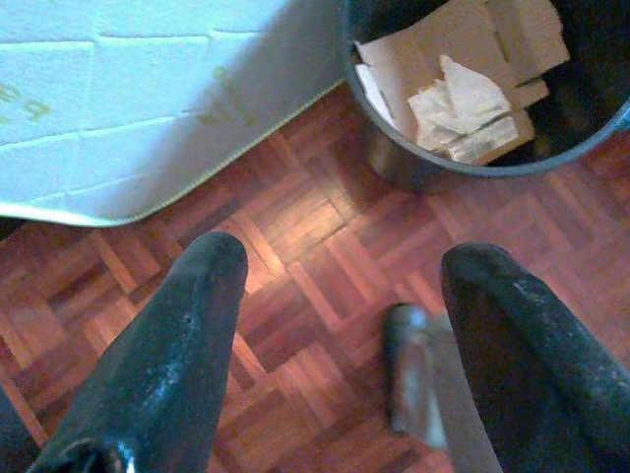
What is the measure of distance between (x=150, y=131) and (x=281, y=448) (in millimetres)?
506

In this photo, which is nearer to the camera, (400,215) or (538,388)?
(538,388)

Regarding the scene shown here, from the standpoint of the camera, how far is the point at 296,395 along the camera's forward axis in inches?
24.90

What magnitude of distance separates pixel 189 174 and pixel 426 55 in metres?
0.353

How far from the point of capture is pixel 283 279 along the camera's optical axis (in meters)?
0.645

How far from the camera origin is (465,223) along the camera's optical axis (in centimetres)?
62.3

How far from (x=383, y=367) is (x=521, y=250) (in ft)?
0.922

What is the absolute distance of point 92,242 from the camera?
2.187 feet

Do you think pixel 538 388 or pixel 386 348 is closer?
pixel 538 388

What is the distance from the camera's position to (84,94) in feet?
1.007

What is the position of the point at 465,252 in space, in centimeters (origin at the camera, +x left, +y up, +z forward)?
(-3.6, -0.3, 9.4)

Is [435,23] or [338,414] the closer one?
[435,23]

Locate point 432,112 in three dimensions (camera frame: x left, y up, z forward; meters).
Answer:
(-0.149, 0.159, 0.501)

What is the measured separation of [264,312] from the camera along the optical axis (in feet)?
2.121

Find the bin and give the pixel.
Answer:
(413, 168)

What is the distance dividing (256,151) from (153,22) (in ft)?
1.205

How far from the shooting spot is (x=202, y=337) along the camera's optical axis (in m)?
0.066

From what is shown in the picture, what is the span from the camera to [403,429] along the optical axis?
58.1 centimetres
